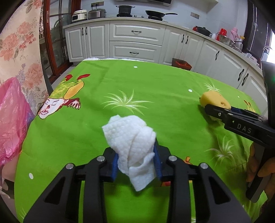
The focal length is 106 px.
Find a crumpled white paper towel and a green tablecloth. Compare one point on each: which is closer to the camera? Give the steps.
Crumpled white paper towel: at (130, 133), depth ≈ 9.0 cm
Green tablecloth: at (154, 82), depth ≈ 22.3 cm
Compare the depths: 9.0 < 22.3
Answer: crumpled white paper towel
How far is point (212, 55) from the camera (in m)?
0.90
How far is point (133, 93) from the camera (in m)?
0.19
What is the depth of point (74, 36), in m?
1.09
